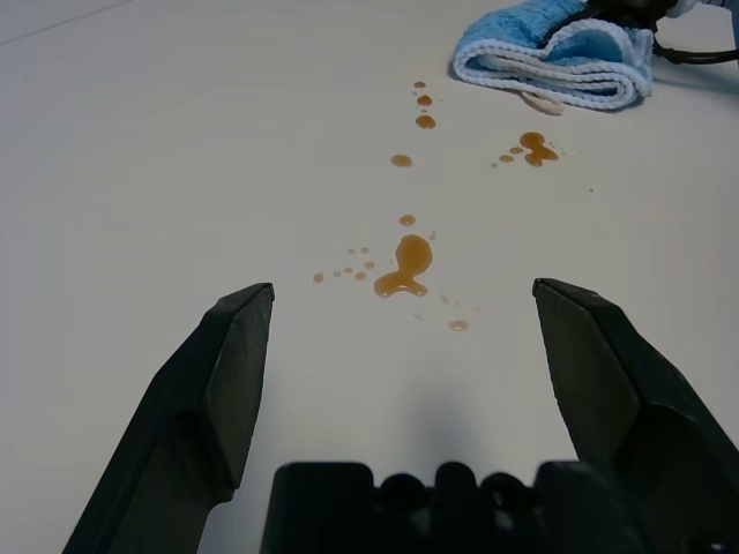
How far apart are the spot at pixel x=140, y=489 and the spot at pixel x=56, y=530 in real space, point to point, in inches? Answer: 5 inches
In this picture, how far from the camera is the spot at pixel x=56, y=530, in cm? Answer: 14 centimetres
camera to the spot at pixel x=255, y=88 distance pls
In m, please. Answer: 0.36 metres
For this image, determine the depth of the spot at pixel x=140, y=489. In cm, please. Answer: 6 centimetres
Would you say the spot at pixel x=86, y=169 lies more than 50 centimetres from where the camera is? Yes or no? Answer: No
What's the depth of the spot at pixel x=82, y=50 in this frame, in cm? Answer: 38 centimetres
